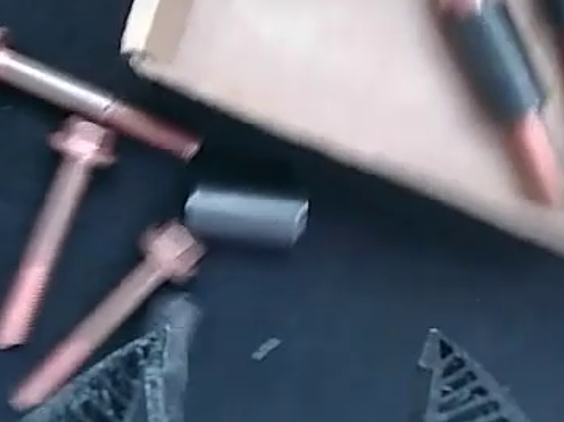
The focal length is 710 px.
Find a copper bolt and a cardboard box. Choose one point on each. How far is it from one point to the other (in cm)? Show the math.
Copper bolt: at (83, 140), depth ≈ 21.9 cm
Cardboard box: at (280, 11), depth ≈ 22.2 cm
Gap in the image plane ≈ 7.3 cm
Depth gap = 22.2 − 21.9 = 0.3 cm
Distance = √(gap in the image plane² + depth gap²) = √(7.3² + 0.3²) = 7.3 cm
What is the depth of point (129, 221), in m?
0.237
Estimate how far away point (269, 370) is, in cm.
24.2
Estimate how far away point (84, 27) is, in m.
0.229
